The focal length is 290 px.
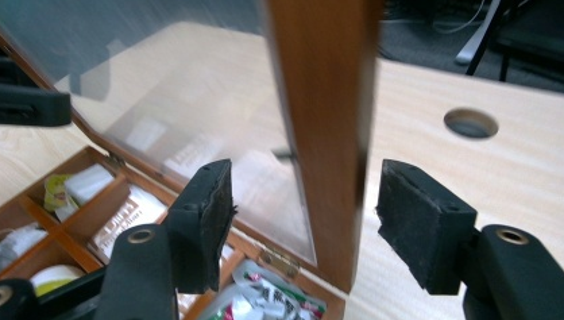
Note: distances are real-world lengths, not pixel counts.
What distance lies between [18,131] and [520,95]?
2.044 feet

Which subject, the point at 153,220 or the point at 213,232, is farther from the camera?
the point at 153,220

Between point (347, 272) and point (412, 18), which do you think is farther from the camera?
point (412, 18)

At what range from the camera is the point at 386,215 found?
9.5 centimetres

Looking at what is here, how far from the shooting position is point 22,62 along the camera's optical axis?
217 mm

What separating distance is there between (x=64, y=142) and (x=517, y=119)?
1.698 ft

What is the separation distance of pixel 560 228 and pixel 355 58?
26.3cm

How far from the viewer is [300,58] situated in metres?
0.066

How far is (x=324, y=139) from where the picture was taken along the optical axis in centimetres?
8.1

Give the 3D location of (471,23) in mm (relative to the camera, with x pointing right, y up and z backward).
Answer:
(1075, 774, -1658)

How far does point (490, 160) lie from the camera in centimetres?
27.1

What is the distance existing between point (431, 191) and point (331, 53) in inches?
1.76

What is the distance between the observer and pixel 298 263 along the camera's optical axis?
173 mm

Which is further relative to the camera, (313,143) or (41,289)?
(41,289)

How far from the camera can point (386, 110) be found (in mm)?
334

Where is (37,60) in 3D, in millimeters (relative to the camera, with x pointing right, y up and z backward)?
(-173, 70, -204)

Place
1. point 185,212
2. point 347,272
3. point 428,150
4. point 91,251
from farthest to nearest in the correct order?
point 428,150
point 91,251
point 347,272
point 185,212

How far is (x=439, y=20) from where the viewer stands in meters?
1.722

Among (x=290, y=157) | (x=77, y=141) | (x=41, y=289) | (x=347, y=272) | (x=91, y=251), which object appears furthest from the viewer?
(x=77, y=141)

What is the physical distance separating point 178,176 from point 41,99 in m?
0.093

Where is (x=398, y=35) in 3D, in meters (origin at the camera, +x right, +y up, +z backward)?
(0.669, 0.712, -1.678)

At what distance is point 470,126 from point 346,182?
0.916 feet

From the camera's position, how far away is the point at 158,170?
0.225 meters
